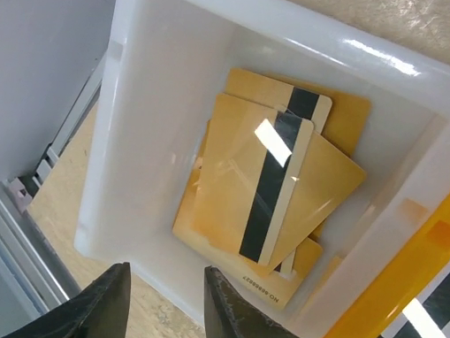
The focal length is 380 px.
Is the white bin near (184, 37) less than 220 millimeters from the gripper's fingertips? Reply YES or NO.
YES
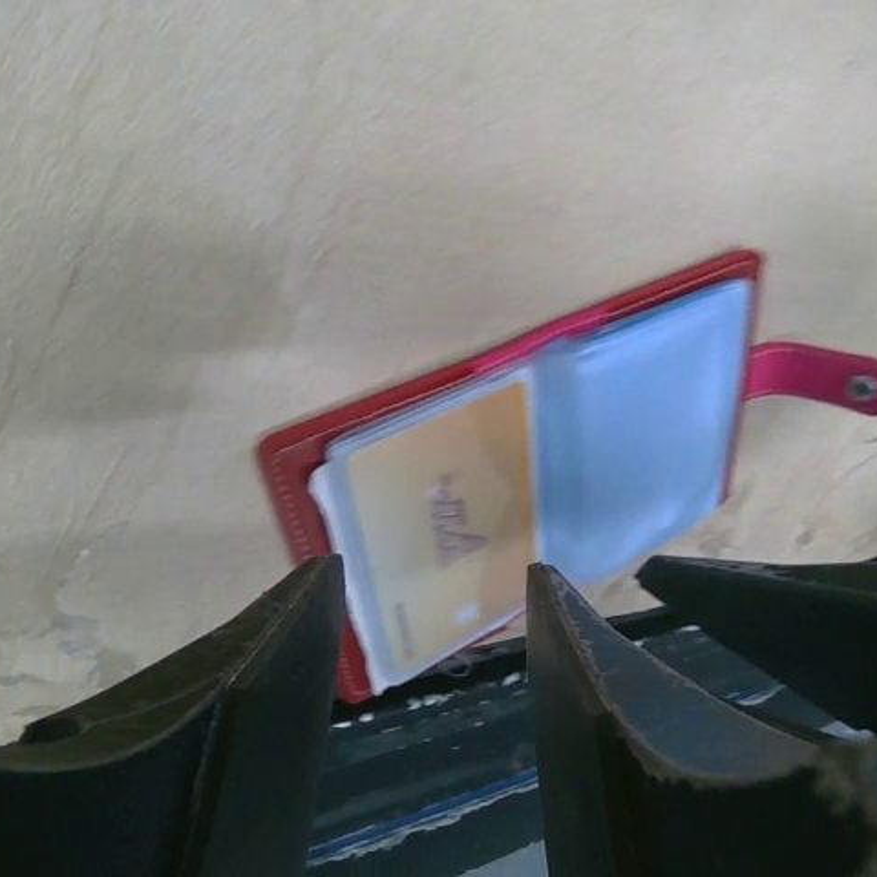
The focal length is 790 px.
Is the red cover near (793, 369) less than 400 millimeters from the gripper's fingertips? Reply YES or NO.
YES
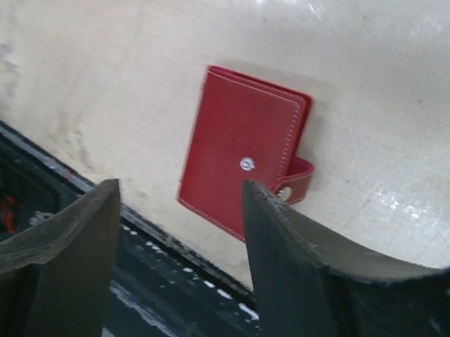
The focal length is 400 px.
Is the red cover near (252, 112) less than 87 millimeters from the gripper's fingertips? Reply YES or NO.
NO
